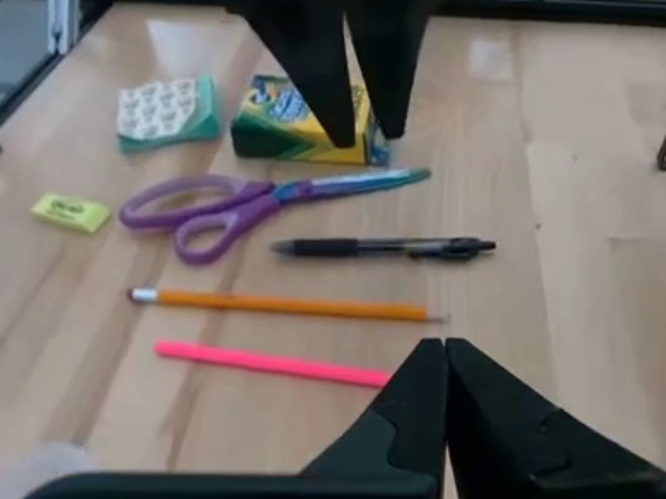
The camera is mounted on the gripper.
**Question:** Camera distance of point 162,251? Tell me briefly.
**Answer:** Depth: 36.1 cm.

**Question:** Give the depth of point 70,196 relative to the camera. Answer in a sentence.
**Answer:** I'd estimate 40.2 cm.

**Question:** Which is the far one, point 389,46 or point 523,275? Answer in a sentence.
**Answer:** Point 523,275, it's more distant.

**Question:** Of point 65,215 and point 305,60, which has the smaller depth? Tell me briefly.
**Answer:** Point 305,60.

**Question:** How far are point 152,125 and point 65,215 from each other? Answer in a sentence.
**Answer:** It's about 10.0 cm.

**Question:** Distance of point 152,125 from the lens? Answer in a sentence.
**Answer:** I'd say 44.0 cm.

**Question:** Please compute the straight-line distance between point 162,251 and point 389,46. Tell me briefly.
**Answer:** Approximately 19.2 cm.

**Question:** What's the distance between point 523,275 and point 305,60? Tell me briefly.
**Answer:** Looks like 18.2 cm.

